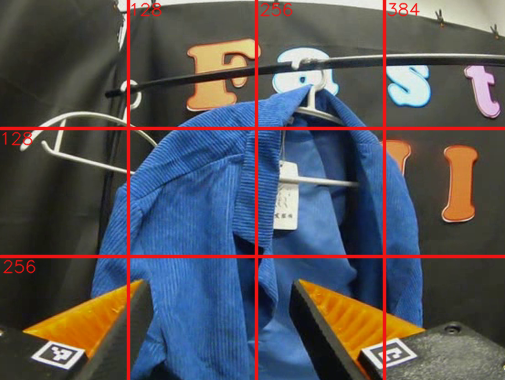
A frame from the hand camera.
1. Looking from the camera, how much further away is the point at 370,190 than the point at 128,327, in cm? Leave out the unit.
20
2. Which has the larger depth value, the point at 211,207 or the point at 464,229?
point at 464,229
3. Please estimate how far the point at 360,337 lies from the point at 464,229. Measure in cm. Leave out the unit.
107
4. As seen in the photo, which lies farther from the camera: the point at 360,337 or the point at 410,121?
point at 410,121
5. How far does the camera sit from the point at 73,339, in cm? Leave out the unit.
9
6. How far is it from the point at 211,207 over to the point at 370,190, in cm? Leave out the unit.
18
